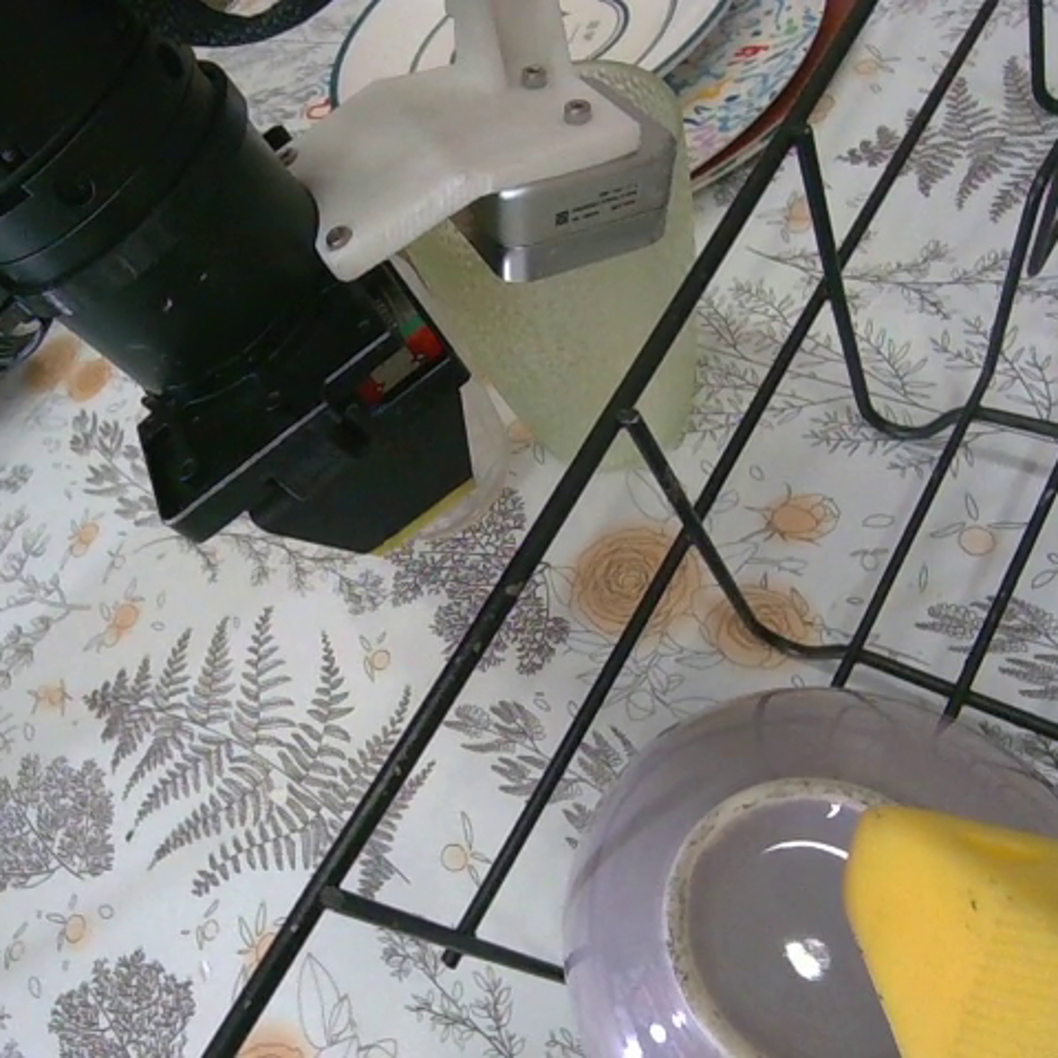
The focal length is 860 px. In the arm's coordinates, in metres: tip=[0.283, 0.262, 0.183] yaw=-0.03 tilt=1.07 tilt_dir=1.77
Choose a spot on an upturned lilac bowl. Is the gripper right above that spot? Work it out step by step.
Upturned lilac bowl: at (732, 884)
Where the gripper would land: (599, 955)
Error right in the image ≈ 0.027 m
Error up in the image ≈ 0.008 m
Image right, in the arm's axes = (cos(yaw), sin(yaw)) = (cos(-0.03), sin(-0.03)) = (1.000, -0.030)
Image up, in the arm's axes = (-sin(yaw), cos(yaw)) = (0.030, 1.000)
Move = error right × image right + error up × image up = 0.027 × (1.000, -0.030) + 0.008 × (0.030, 1.000) = (0.027, 0.007) m
Target = tip + move = (0.283, 0.262) + (0.027, 0.007) = (0.310, 0.269) m
Length of the move = √(0.027² + 0.007²) = 0.028 m
Lined up (within 0.02 m)? 0.028 ≥ 0.02, so no
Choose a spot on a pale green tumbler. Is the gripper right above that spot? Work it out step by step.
Pale green tumbler: at (578, 355)
Where the gripper would land: (599, 955)
Error right in the image ≈ 0.014 m, after correcting for the viewing angle (in raw pixels, the point is left of the landing spot)
Error up in the image ≈ 0.152 m
Image right, in the arm's axes = (cos(yaw), sin(yaw)) = (cos(-0.03), sin(-0.03)) = (1.000, -0.030)
Image up, in the arm's axes = (-sin(yaw), cos(yaw)) = (0.030, 1.000)
Move = error right × image right + error up × image up = 0.014 × (1.000, -0.030) + 0.152 × (0.030, 1.000) = (0.019, 0.152) m
Target = tip + move = (0.283, 0.262) + (0.019, 0.152) = (0.302, 0.414) m
Length of the move = √(0.019² + 0.152²) = 0.153 m
Lined up (within 0.02 m)? 0.153 ≥ 0.02, so no
